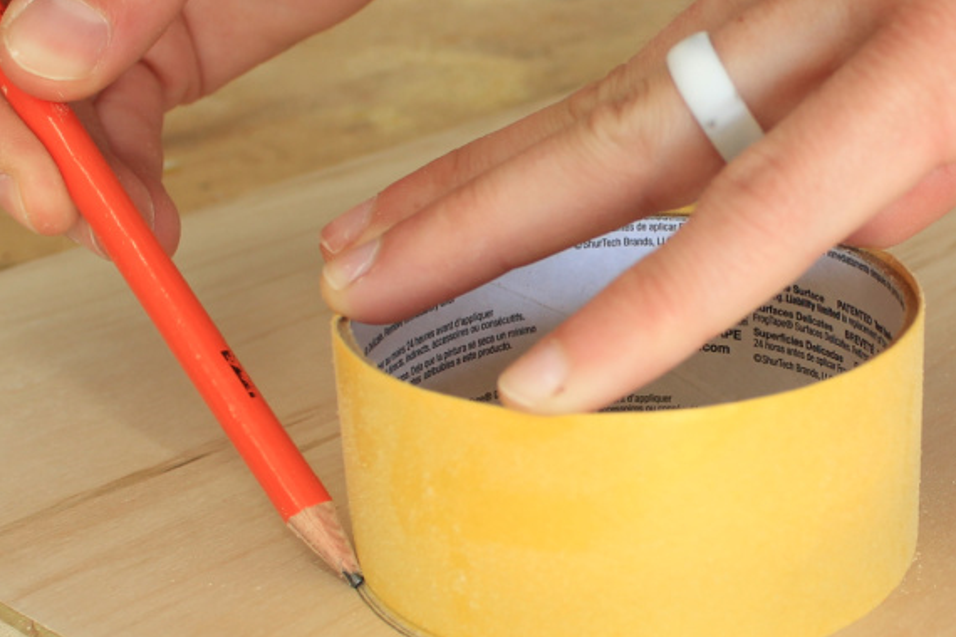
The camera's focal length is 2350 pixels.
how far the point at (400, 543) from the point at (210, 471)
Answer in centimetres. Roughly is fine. 7
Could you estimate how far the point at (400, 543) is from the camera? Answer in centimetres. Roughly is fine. 35
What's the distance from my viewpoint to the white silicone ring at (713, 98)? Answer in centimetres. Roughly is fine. 35
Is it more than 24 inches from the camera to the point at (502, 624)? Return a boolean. False
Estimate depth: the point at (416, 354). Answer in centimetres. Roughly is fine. 39
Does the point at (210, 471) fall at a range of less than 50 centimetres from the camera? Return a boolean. True
